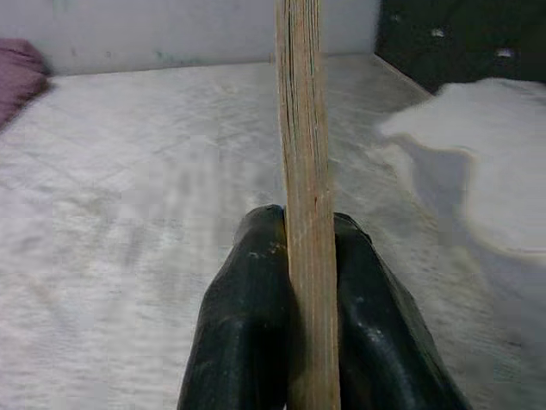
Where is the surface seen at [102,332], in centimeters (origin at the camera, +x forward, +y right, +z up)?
(45.4, -21.9, -16.4)

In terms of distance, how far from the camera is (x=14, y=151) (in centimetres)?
86.8

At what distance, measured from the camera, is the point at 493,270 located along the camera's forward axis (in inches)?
17.81

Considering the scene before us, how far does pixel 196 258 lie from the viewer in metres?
0.550

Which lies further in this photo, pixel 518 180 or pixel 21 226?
pixel 21 226

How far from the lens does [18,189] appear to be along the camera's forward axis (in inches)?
28.85

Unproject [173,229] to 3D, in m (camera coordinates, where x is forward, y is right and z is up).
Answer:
(0.608, -0.171, -0.042)

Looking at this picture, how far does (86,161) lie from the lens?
813 millimetres

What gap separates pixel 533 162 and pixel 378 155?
34.6cm

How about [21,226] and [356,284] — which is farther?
[21,226]

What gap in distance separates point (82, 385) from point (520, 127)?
66.7cm

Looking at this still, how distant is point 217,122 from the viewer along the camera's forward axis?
94.5 cm

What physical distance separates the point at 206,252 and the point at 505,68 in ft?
2.460

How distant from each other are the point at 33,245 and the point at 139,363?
323 millimetres

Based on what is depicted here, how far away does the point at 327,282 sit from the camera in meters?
0.063

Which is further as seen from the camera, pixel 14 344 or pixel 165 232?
pixel 165 232

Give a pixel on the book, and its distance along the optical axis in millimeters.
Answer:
(306,213), 67 millimeters

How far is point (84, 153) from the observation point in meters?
0.843
